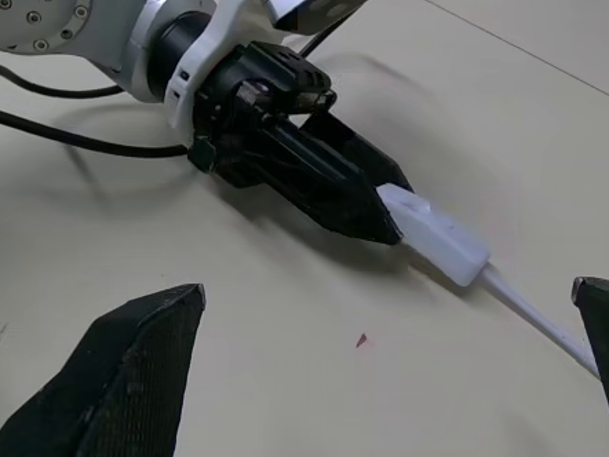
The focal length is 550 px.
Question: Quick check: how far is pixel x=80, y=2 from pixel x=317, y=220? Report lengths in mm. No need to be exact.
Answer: 140 millimeters

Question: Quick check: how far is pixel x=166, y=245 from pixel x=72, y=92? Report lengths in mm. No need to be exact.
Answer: 134 millimeters

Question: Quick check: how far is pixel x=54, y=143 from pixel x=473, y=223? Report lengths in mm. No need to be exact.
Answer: 231 millimeters

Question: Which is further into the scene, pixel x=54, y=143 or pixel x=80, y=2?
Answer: Pixel x=54, y=143

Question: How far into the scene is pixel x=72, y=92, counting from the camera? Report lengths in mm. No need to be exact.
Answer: 332 millimeters

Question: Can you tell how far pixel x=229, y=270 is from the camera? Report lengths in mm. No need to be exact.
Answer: 248 millimeters

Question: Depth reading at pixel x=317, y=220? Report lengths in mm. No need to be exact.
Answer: 234 millimeters

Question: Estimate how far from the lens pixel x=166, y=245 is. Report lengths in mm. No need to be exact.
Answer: 261 millimeters

